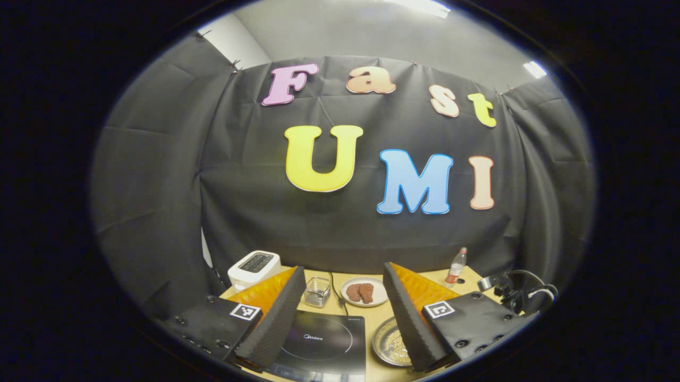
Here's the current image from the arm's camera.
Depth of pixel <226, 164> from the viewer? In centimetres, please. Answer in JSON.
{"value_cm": 75.2}
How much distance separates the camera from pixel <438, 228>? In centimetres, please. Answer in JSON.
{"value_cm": 72.4}
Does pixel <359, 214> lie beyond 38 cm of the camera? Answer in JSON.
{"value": true}
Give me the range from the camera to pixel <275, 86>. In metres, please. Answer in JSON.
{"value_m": 0.731}
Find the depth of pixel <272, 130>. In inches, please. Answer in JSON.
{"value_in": 29.2}
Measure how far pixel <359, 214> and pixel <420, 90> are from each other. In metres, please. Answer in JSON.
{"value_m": 0.837}
